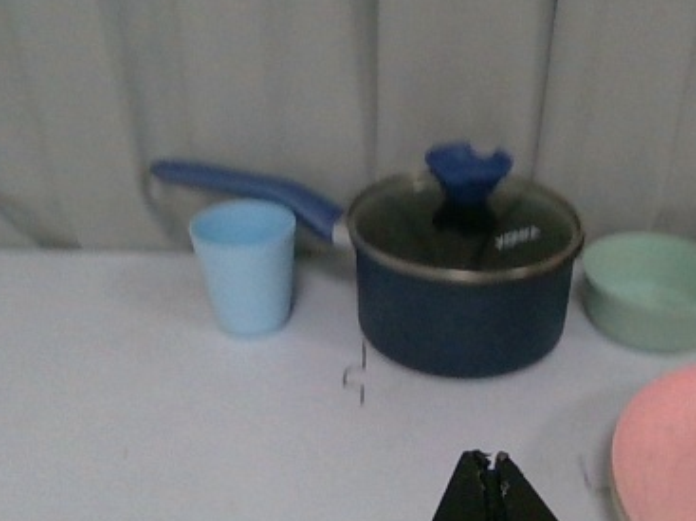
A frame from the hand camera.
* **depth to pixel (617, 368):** 53.3cm
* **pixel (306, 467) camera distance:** 45.8cm
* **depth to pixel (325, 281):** 65.0cm
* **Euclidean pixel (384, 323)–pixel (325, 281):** 12.9cm
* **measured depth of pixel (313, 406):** 50.9cm
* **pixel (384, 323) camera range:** 53.2cm
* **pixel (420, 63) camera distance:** 56.0cm
